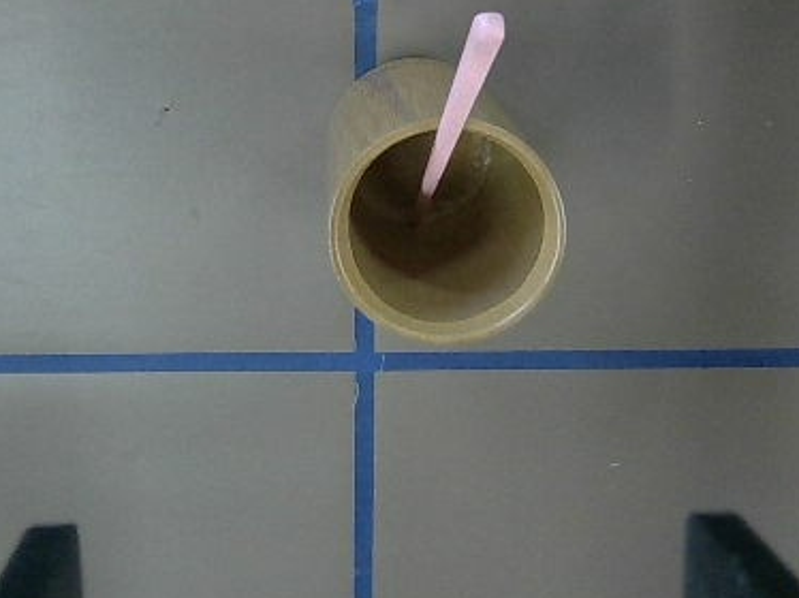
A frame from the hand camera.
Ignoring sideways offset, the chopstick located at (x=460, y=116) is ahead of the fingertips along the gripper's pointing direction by 5.7 in.
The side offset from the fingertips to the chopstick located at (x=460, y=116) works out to 1.4 in right.
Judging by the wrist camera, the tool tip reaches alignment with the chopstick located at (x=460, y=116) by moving up.
